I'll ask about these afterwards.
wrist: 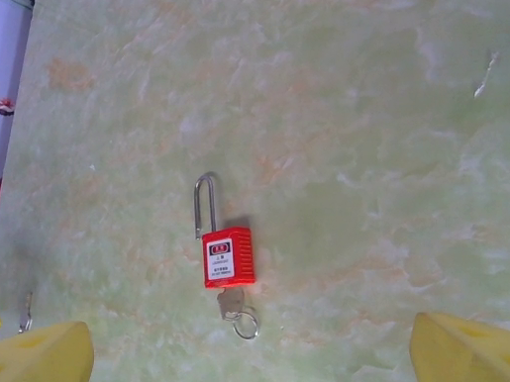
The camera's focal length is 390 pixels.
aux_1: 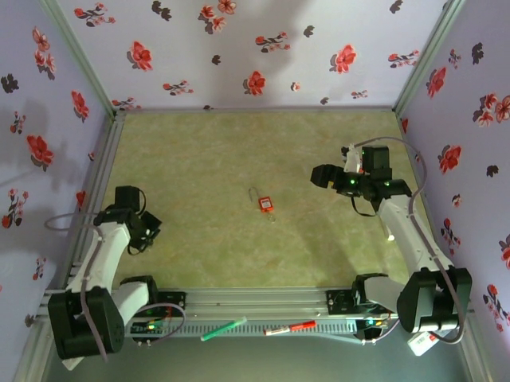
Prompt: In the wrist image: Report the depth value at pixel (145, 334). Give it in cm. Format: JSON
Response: {"estimate_cm": 38.1}

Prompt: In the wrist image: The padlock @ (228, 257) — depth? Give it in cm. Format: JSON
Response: {"estimate_cm": 30.6}

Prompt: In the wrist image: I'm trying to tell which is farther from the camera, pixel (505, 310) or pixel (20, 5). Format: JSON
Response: {"estimate": "pixel (20, 5)"}

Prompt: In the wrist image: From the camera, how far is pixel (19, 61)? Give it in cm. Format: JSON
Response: {"estimate_cm": 78.0}

